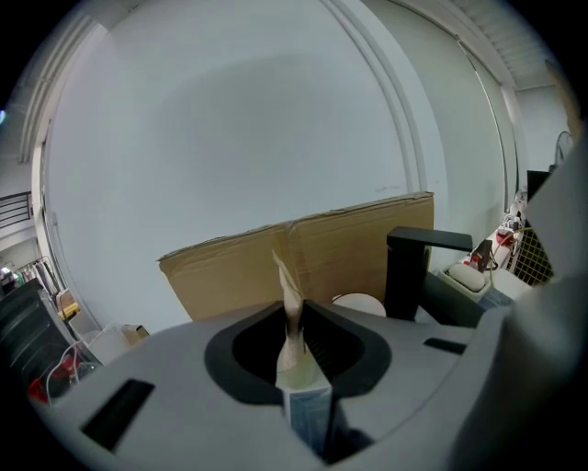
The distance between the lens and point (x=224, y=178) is 21.5 cm.
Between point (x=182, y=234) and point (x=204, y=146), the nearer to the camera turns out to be point (x=204, y=146).
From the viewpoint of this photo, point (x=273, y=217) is 23.8 cm away.
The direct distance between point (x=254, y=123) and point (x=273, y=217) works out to 16.9 cm.
